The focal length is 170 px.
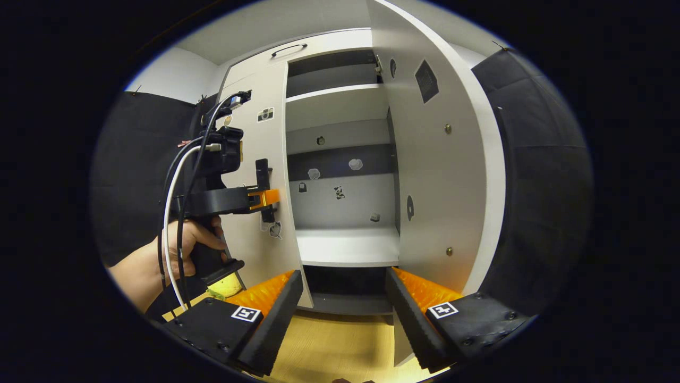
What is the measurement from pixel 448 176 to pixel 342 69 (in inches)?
21.23

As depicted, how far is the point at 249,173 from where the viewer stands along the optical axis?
13.61 inches

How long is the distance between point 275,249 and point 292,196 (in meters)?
0.324

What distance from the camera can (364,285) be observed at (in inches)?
19.77

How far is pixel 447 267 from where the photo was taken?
0.333 feet

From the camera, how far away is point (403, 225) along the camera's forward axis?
295 millimetres

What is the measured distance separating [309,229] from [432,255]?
54.9 cm

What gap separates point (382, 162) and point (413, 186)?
0.382m

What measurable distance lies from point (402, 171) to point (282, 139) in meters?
0.249

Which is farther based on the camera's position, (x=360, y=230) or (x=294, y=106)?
(x=360, y=230)

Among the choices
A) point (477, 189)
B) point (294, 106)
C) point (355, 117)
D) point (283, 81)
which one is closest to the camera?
point (477, 189)

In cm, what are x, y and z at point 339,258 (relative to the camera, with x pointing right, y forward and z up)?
(-0.5, 39.0, -17.5)

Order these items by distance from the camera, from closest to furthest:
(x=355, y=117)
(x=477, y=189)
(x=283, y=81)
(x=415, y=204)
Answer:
(x=477, y=189), (x=415, y=204), (x=283, y=81), (x=355, y=117)

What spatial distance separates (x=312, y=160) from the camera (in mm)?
620

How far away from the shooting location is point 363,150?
580 millimetres

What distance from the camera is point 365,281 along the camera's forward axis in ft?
1.725

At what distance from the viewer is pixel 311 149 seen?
615 millimetres

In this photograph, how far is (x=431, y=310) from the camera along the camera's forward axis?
0.062m

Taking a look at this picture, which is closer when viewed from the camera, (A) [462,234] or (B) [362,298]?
(A) [462,234]

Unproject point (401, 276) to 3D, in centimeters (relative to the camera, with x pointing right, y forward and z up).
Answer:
(5.1, 12.3, -7.8)

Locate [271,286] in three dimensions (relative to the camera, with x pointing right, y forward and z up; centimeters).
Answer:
(-5.7, 11.1, -8.4)

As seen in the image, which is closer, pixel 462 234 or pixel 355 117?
pixel 462 234

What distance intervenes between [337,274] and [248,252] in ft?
1.146
